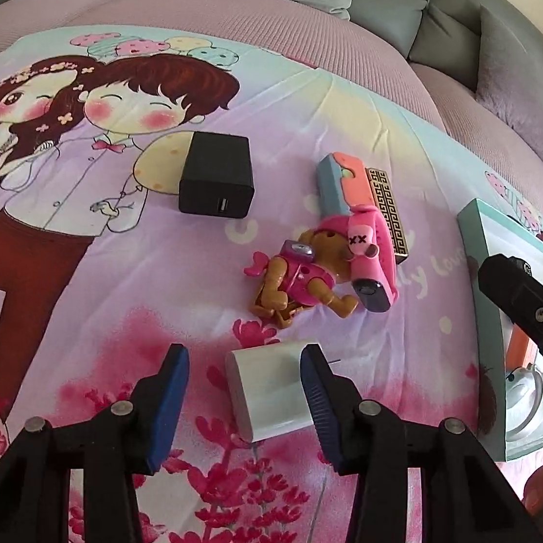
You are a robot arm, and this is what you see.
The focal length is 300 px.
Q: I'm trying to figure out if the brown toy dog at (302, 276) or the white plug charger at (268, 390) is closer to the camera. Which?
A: The white plug charger.
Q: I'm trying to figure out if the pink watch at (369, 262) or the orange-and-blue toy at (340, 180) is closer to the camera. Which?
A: The pink watch.
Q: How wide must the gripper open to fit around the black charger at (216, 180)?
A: Something like 4.1 centimetres.
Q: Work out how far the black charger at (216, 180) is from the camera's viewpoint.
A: About 15.9 centimetres.
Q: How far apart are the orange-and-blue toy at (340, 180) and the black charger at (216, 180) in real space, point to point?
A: Straight line: 9.3 centimetres.
